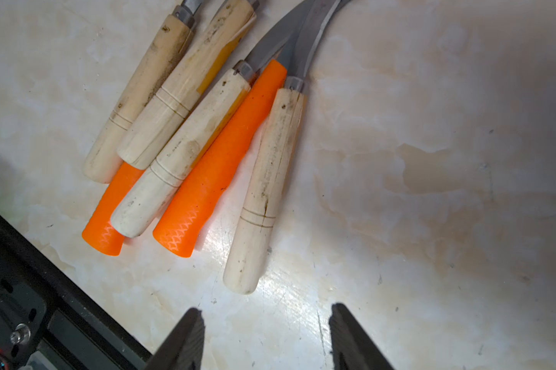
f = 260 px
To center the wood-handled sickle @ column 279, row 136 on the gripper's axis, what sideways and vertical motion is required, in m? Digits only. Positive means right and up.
(0.006, 0.036)

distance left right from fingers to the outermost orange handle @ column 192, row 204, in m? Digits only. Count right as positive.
-0.054

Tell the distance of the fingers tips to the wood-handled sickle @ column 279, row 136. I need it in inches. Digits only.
4.1

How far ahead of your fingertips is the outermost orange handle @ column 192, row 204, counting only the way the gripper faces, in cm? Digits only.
9.0

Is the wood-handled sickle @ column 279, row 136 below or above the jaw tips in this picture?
above

